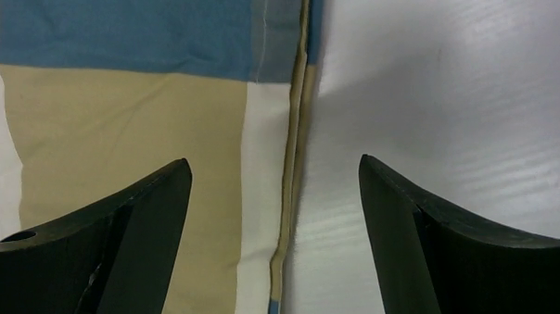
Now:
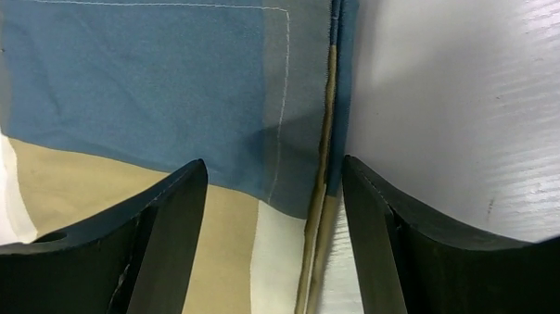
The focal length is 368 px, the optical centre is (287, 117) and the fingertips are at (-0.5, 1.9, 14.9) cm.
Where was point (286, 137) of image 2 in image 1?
[272, 16]
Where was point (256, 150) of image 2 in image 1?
[244, 38]
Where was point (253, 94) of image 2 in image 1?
out of view
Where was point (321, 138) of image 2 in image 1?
[300, 11]
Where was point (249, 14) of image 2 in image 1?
out of view
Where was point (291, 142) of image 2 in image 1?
[276, 17]
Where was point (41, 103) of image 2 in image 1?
[33, 23]
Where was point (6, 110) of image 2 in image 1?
out of view
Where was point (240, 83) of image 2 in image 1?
out of view
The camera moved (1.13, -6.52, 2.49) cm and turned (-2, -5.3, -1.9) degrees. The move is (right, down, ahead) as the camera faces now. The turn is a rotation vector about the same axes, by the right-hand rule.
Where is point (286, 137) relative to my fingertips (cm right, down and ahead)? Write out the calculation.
Same point in image 1: (272, 16)
Lens distortion: small
Corrected for the turn = (272, 16) rotated by (2, 5.3, 1.9) degrees = (310, 2)
Shift in y = 2 - 137 = -135 px
Pixels from centre = 2 - 117 = -115 px
Depth = (focal length · move down - pixels from centre · move ahead) / shift = (368 · (-6.52) - (-115) · 2.49) / (-135) = (-2399.36 - (-286.35)) / (-135) = -2113.01 / (-135) = 15.7 cm
Right of the camera = (x - centre x) · depth / focal length = (286 - 287) · 15.7 / 368 = 0.0 cm
Down from the camera = (y - centre y) · depth / focal length = (137 - 117) · 15.7 / 368 = 0.9 cm
From the fingertips = (right, down, depth) - fingertips = (0.0, 0.9, 15.7) - (-0.5, 1.9, 14.9) = (0.5, -1.0, 0.8) cm
Would the fingertips close on that exact spot? maybe
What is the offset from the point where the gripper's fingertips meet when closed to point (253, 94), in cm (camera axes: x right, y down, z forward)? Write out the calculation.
Same point in image 1: out of view, so can't triangulate
Depth ≈ 15.8 cm
Right of the camera = (x - centre x) · depth / focal length = (253 - 287) · 15.8 / 368 = -1.5 cm
Down from the camera = (y - centre y) · depth / focal length = (94 - 117) · 15.8 / 368 = -1.0 cm
From the fingertips = (right, down, depth) - fingertips = (-1.5, -1.0, 15.8) - (-0.5, 1.9, 14.9) = (-1.0, -2.9, 0.9) cm
Would the fingertips close on that exact spot? no
